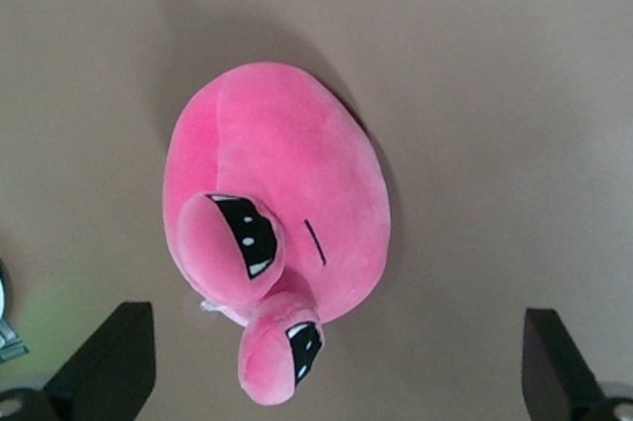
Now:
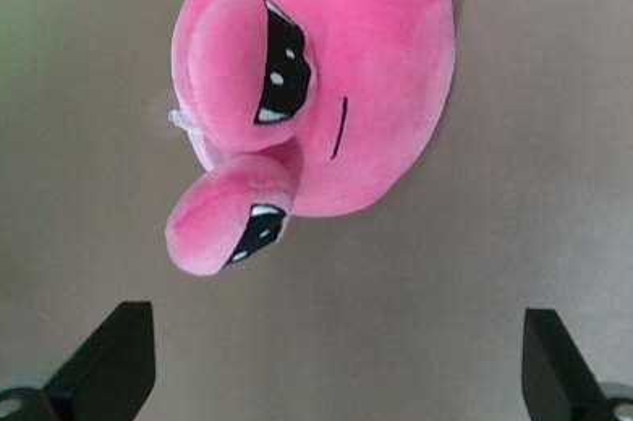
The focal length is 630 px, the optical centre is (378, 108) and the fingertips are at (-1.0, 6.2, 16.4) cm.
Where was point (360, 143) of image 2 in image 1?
[337, 242]
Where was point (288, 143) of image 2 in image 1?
[285, 275]
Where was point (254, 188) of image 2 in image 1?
[281, 319]
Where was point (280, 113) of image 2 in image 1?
[264, 261]
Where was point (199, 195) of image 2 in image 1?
[247, 346]
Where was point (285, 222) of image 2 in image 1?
[320, 328]
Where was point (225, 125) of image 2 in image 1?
[233, 292]
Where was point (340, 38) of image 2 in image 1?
[277, 184]
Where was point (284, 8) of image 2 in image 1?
[227, 192]
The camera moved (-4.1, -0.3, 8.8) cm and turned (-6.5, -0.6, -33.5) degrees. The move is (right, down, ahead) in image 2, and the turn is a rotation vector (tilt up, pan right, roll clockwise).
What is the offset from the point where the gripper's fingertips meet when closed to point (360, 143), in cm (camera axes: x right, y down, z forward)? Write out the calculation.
Match in image 1: (337, 242)
Lens distortion: small
With the camera's turn undone = (337, 242) rotated by (6.5, 0.6, 33.5) degrees = (298, 131)
Disparity in x = 298 − 360 = -62 px
Pixels from centre = 298 − 378 = -80 px
Depth = (focal length × move right − pixels from centre × move ahead) ÷ disparity = (630 × (-4.1) − (-80) × 8.8) ÷ (-62) = (-2583 − (-704)) ÷ (-62) = -1879 ÷ (-62) = 30.3 cm
Right of the camera = (x − centre x) × depth ÷ focal length = (360 − 378) × 30.3 ÷ 630 = -0.9 cm
Down from the camera = (y − centre y) × depth ÷ focal length = (143 − 108) × 30.3 ÷ 630 = 1.7 cm
From the fingertips = (right, down, depth) − fingertips = (-0.9, 1.7, 30.3) − (-1.0, 6.2, 16.4) = (0.1, -4.5, 13.9) cm
Between the fingers? no
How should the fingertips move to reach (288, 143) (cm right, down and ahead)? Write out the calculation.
Match in image 1: (285, 275)
Lens distortion: small
With the camera's turn undone = (285, 275) rotated by (6.5, 0.6, 33.5) degrees = (238, 129)
Disparity in x = 238 − 288 = -50 px
Pixels from centre = 238 − 378 = -140 px
Depth = (focal length × move right − pixels from centre × move ahead) ÷ disparity = (630 × (-4.1) − (-140) × 8.8) ÷ (-50) = (-2583 − (-1232)) ÷ (-50) = -1351 ÷ (-50) = 27.0 cm
Right of the camera = (x − centre x) × depth ÷ focal length = (288 − 378) × 27.0 ÷ 630 = -3.9 cm
Down from the camera = (y − centre y) × depth ÷ focal length = (143 − 108) × 27.0 ÷ 630 = 1.5 cm
From the fingertips = (right, down, depth) − fingertips = (-3.9, 1.5, 27.0) − (-1.0, 6.2, 16.4) = (-2.9, -4.7, 10.6) cm
Between the fingers? no
